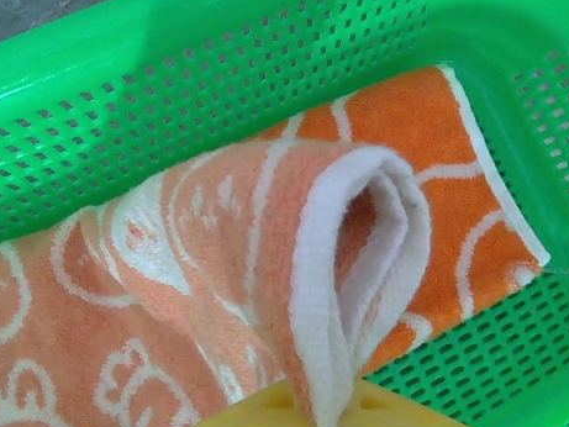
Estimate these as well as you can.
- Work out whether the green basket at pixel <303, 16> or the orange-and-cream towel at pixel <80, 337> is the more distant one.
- Looks like the orange-and-cream towel.
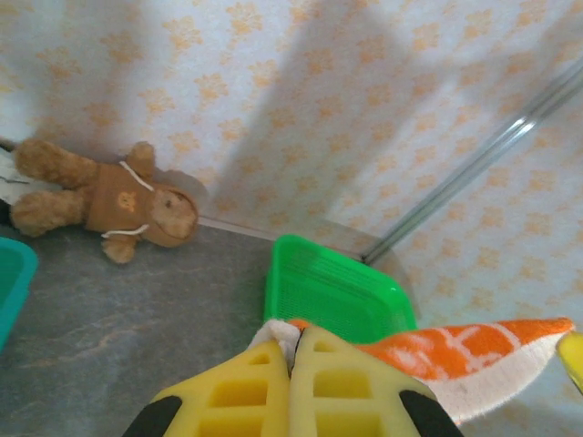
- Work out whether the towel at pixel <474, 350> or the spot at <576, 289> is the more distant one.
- Looks like the spot at <576, 289>.
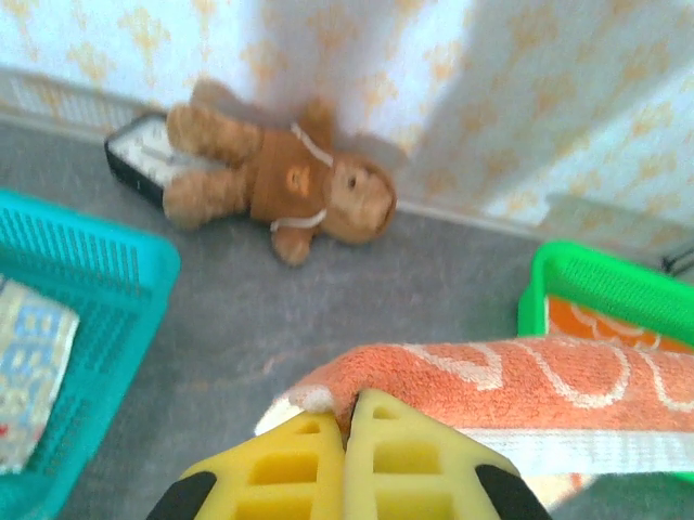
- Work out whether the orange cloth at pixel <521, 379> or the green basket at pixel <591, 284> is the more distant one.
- Looks like the green basket.
